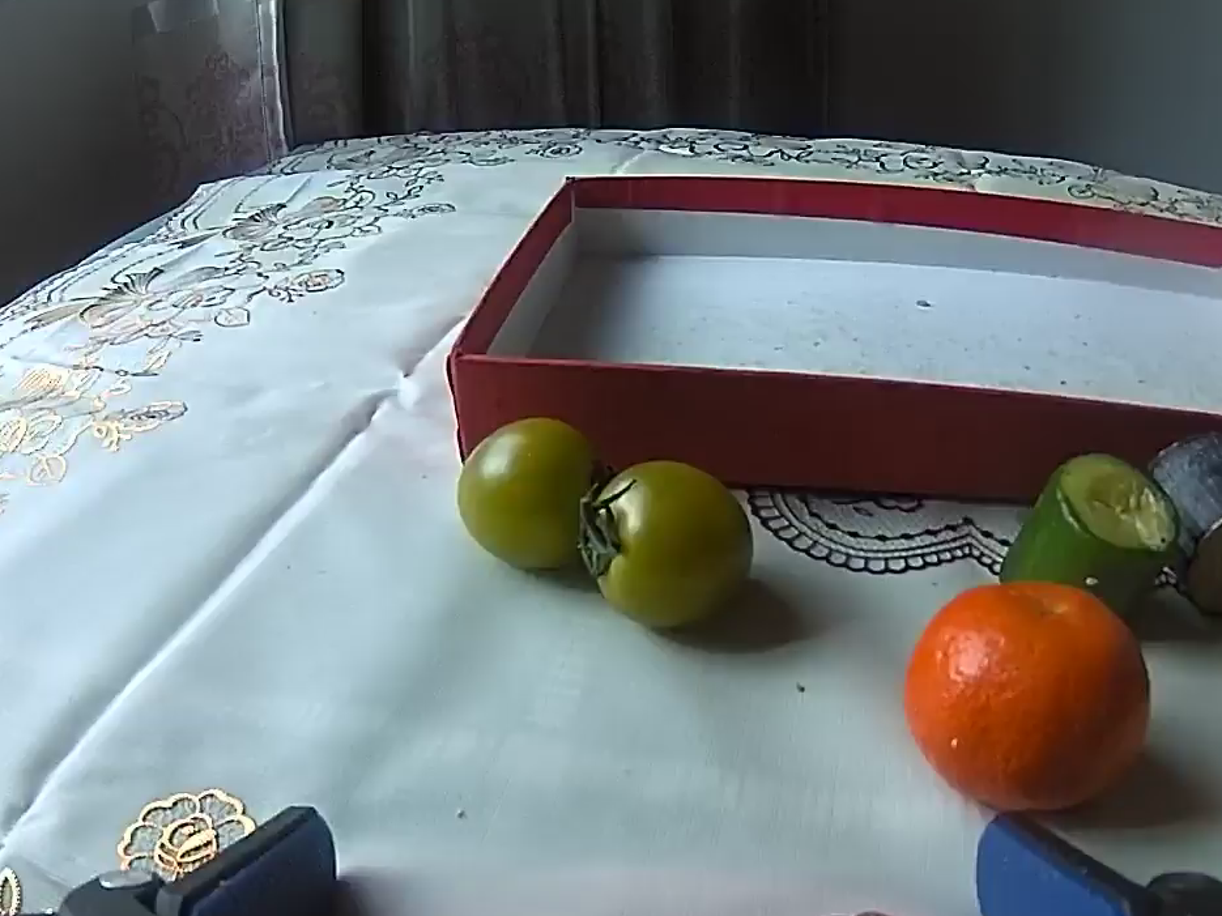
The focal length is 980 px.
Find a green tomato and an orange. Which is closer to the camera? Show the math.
Green tomato: pixel (667, 537), depth ≈ 19.0 cm
Orange: pixel (1029, 685), depth ≈ 14.6 cm
Depths: 14.6 < 19.0
Closer to the camera: orange
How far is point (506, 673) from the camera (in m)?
0.194
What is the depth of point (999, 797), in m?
0.153
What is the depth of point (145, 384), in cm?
31.4
